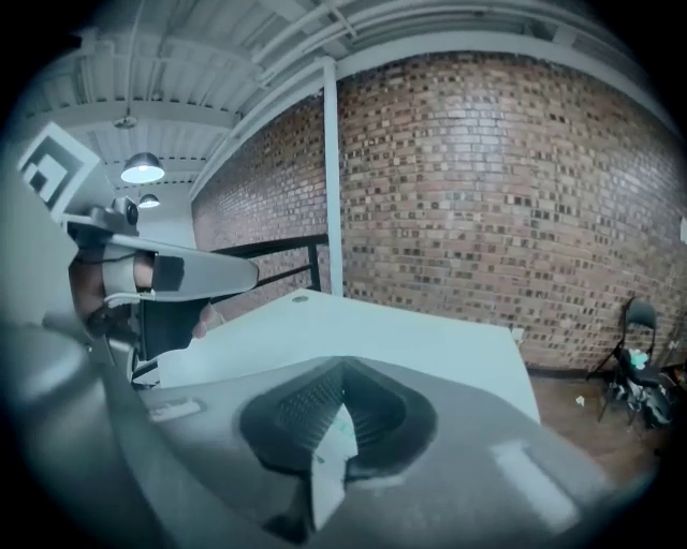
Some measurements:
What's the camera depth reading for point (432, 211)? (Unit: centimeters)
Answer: 84.9
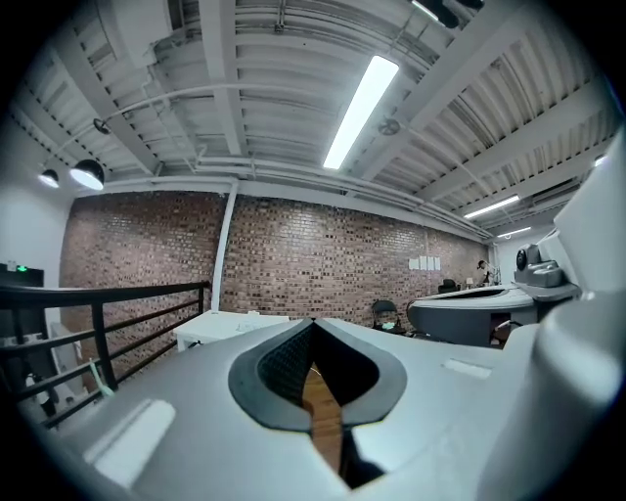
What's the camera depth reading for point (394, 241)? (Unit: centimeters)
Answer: 267.0
